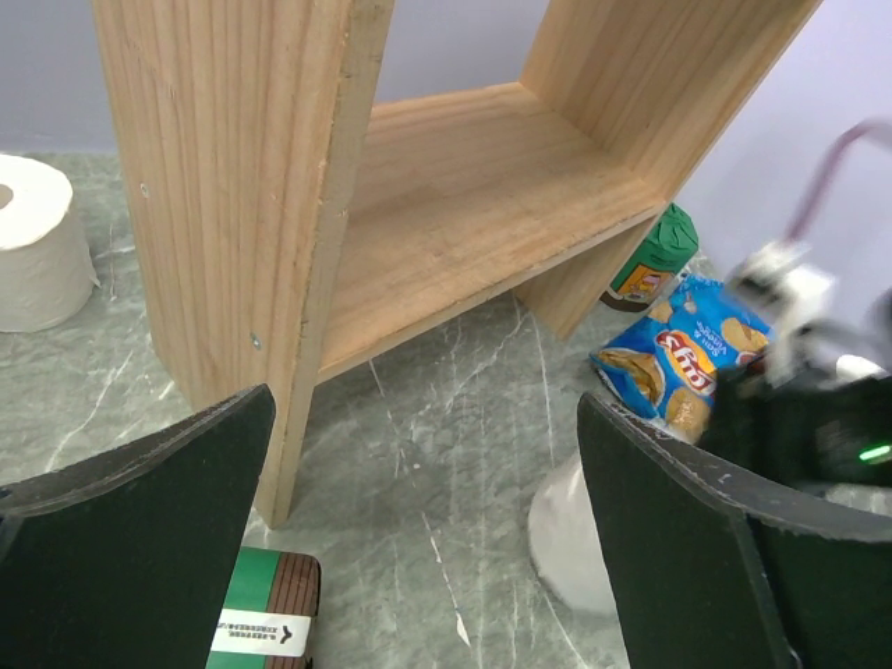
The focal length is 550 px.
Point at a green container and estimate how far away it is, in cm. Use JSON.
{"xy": [652, 262], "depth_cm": 65.5}
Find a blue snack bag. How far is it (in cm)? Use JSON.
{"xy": [680, 357], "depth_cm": 64.1}
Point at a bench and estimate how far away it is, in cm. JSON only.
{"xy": [446, 460], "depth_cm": 51.1}
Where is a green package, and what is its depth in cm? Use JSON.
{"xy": [265, 615], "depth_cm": 29.4}
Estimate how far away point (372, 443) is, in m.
0.499
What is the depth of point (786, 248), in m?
0.306
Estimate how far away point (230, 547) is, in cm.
12.2
